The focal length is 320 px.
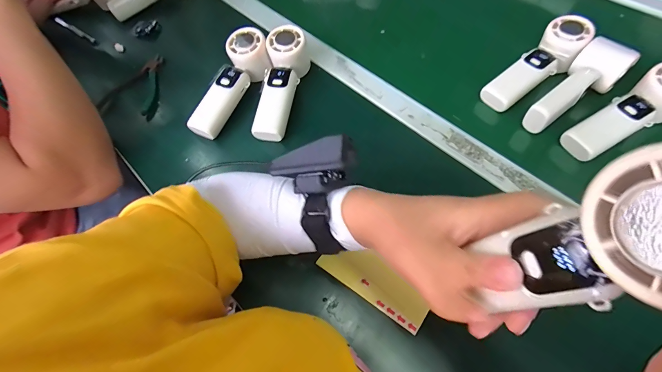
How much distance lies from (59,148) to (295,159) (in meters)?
0.302

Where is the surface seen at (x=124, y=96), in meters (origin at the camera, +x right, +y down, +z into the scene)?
(-0.311, -0.135, 0.492)

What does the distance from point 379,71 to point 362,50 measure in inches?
2.79

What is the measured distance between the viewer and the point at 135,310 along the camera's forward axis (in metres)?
0.188

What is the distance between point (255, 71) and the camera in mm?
471

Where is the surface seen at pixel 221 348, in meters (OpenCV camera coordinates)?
(-0.067, 0.100, 0.203)

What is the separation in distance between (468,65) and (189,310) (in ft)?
2.577

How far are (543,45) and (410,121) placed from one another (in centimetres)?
21.4

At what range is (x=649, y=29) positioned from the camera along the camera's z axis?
27.02 inches

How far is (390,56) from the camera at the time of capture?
756 millimetres

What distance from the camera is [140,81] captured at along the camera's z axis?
50.4cm

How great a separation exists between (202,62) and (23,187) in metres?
0.376

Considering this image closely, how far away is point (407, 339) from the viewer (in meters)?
0.310

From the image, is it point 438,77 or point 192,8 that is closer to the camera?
point 192,8

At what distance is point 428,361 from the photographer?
300 millimetres

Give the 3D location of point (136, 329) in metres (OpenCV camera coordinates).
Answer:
(-0.109, 0.081, 0.185)

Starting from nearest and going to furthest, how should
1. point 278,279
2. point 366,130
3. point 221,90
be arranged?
point 278,279 → point 221,90 → point 366,130

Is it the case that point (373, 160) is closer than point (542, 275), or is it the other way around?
point (542, 275)

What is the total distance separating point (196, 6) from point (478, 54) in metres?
0.618

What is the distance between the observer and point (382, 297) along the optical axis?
1.070ft

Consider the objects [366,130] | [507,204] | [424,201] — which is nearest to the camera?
[507,204]

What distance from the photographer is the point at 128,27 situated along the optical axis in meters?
0.582
